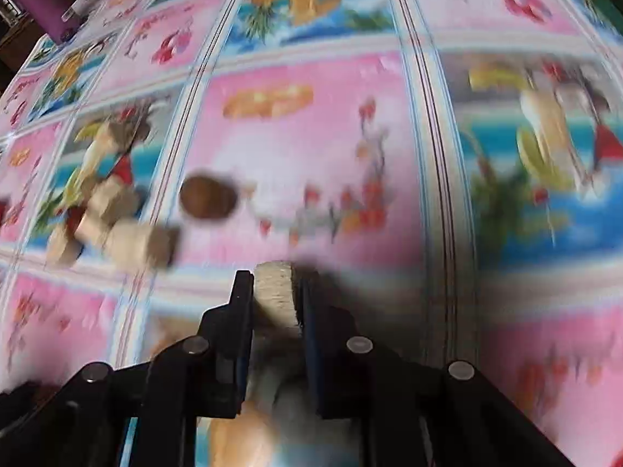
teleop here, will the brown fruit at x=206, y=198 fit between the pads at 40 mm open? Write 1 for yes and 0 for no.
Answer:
1
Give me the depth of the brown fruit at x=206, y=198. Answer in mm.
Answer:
145 mm
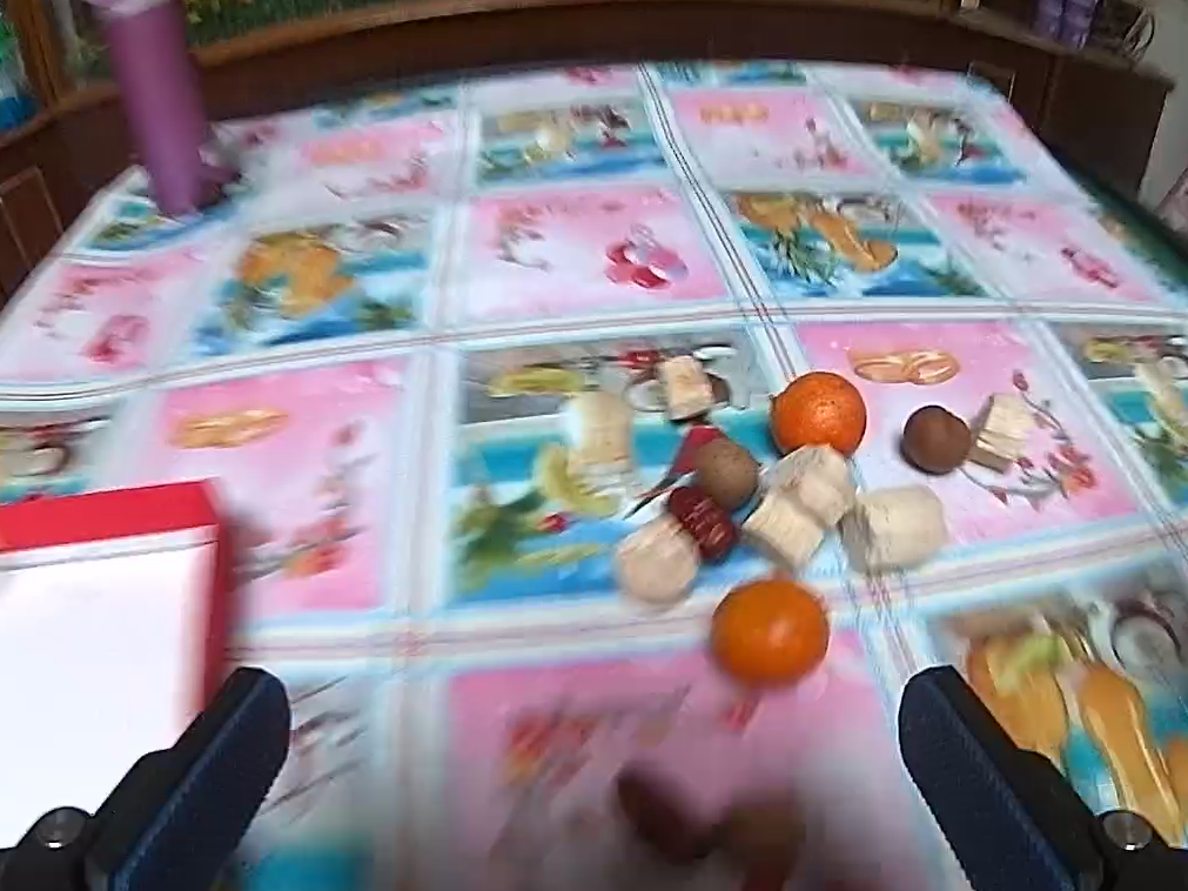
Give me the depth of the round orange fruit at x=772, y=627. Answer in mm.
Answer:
178 mm
